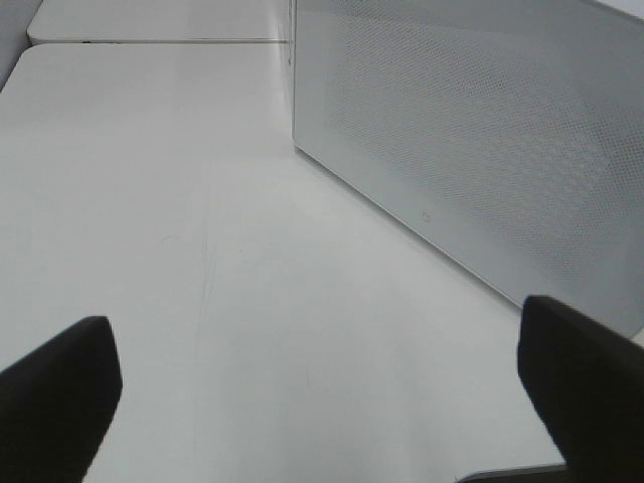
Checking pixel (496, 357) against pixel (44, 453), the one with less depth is pixel (44, 453).
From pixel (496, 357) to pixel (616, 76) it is 23 centimeters.
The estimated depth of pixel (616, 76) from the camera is 27 centimeters.
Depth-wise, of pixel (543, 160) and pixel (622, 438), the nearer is pixel (622, 438).
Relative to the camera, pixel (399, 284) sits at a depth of 44 centimeters.
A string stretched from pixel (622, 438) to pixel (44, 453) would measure 10 centimeters.
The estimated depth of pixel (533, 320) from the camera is 11 centimeters.
